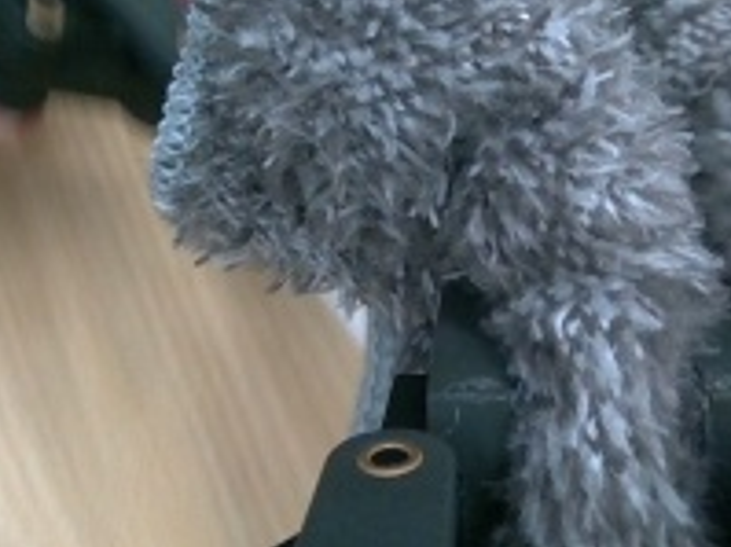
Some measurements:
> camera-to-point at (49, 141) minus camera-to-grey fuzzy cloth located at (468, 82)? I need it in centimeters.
Relative to the grey fuzzy cloth located at (468, 82), the point at (49, 141) is further back by 17 cm.
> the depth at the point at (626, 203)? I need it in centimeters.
From the lens, the point at (626, 203) is about 8 cm away.
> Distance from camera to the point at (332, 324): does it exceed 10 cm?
yep
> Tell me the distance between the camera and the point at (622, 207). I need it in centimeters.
The estimated depth of the point at (622, 207) from the camera is 8 cm.
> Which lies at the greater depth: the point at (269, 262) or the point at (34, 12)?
Looking at the point at (269, 262) and the point at (34, 12), the one further back is the point at (34, 12).
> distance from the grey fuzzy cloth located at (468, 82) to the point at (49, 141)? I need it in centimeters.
The estimated distance from the point at (49, 141) to the grey fuzzy cloth located at (468, 82) is 19 cm.
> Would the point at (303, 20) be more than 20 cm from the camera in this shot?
nope
